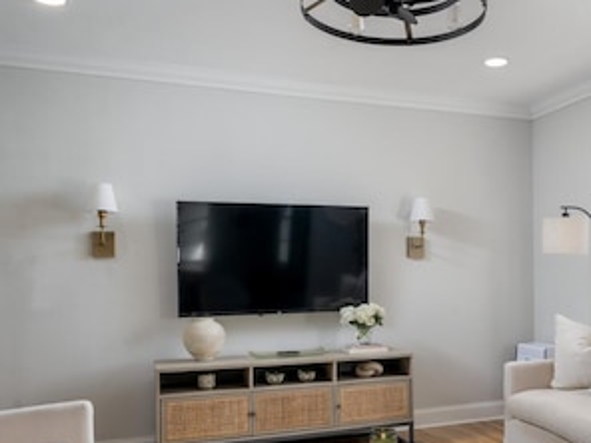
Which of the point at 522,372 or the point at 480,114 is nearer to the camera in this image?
the point at 522,372

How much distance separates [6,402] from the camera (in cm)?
411

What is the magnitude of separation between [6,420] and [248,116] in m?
2.54

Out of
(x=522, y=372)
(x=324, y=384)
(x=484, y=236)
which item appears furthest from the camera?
(x=484, y=236)

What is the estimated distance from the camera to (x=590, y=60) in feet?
12.8

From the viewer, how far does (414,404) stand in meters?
4.51

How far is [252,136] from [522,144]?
2.17m

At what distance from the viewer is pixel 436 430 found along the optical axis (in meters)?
4.52

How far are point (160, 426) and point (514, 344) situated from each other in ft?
9.00

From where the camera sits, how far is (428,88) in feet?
15.2

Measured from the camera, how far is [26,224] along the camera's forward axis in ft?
13.9

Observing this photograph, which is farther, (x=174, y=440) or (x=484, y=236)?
(x=484, y=236)

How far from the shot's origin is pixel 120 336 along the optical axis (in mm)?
4266

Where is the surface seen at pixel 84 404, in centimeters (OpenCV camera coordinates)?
(-85, 76, 278)

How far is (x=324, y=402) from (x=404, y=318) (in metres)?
0.98

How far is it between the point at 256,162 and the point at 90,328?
1503mm

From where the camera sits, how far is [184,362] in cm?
402

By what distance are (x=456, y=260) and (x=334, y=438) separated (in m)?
1.62

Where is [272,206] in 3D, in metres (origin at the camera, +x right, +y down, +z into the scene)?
(-0.13, -0.09, 4.38)

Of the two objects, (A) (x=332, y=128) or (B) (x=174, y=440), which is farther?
(A) (x=332, y=128)

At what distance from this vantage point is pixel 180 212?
424cm

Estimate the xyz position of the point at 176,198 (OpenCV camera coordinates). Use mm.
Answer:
(-742, -135, 4405)

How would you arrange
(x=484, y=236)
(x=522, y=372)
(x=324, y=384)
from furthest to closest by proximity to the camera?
(x=484, y=236) > (x=324, y=384) > (x=522, y=372)
